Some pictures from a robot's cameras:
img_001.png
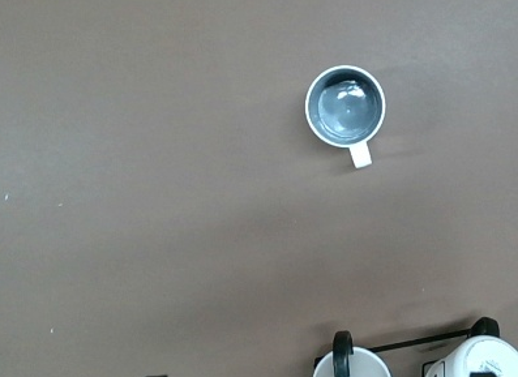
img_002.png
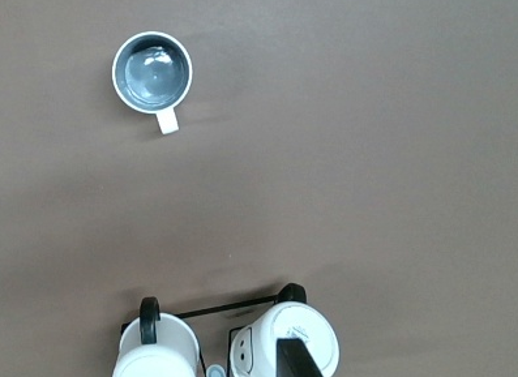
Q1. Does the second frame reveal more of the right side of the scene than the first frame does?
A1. Yes.

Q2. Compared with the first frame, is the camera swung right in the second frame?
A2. Yes.

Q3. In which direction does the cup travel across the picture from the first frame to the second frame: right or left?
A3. Left.

